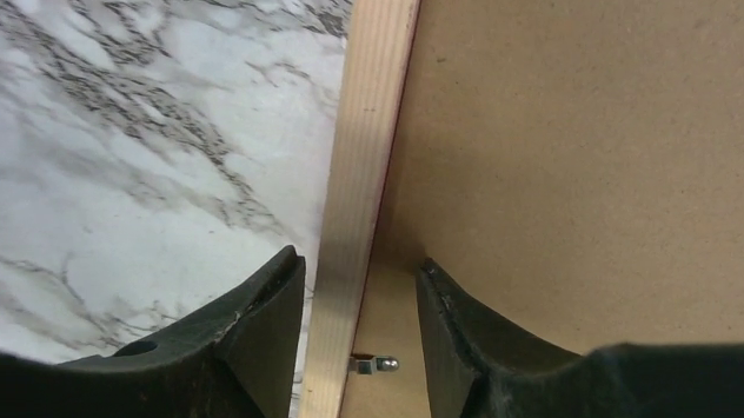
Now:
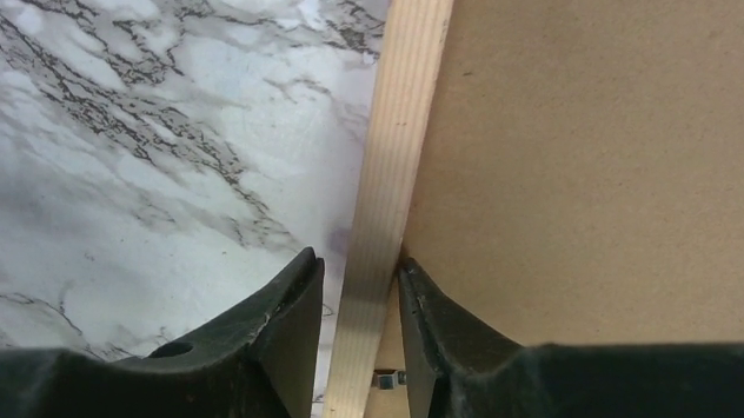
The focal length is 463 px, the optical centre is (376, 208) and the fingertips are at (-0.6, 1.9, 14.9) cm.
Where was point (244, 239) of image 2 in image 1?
[230, 219]
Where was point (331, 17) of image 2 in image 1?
[309, 1]
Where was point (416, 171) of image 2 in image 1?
[386, 157]
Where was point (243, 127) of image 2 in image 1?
[226, 109]
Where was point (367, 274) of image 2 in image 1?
[340, 258]
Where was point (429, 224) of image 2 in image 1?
[405, 211]
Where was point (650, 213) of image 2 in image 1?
[632, 211]
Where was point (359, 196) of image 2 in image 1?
[331, 180]
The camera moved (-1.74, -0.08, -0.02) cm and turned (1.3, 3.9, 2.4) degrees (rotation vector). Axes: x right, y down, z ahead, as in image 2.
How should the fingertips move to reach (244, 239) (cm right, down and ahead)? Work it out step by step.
Same point in image 1: (230, 219)
Lens distortion: small
Corrected for the turn = (230, 219) rotated by (-1.3, -3.9, -2.4) degrees = (195, 237)
Parallax in x = 195 − 244 = -49 px
Pixels from centre = 195 − 376 = -181 px
Depth = (focal length × move right − pixels from centre × move ahead) / parallax = (463 × (-1.74) − (-181) × (-0.02)) / (-49) = (-805.62 − 3.62) / (-49) = -809.24 / (-49) = 16.5 cm
Right of the camera = (x − centre x) × depth / focal length = (244 − 376) × 16.5 / 463 = -4.7 cm
Down from the camera = (y − centre y) × depth / focal length = (239 − 208) × 16.5 / 463 = 1.1 cm
From the fingertips = (right, down, depth) − fingertips = (-4.7, 1.1, 16.5) − (-0.6, 1.9, 14.9) = (-4.1, -0.8, 1.6) cm
Between the fingers? no
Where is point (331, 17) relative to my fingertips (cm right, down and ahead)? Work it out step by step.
Same point in image 1: (309, 1)
Lens distortion: small
Corrected for the turn = (309, 1) rotated by (-1.3, -3.9, -2.4) degrees = (269, 15)
Parallax in x = 269 − 331 = -62 px
Pixels from centre = 269 − 376 = -107 px
Depth = (focal length × move right − pixels from centre × move ahead) / parallax = (463 × (-1.74) − (-107) × (-0.02)) / (-62) = (-805.62 − 2.14) / (-62) = -807.76 / (-62) = 13.0 cm
Right of the camera = (x − centre x) × depth / focal length = (331 − 376) × 13.0 / 463 = -1.3 cm
Down from the camera = (y − centre y) × depth / focal length = (17 − 208) × 13.0 / 463 = -5.4 cm
From the fingertips = (right, down, depth) − fingertips = (-1.3, -5.4, 13.0) − (-0.6, 1.9, 14.9) = (-0.7, -7.3, -1.9) cm
Between the fingers? no
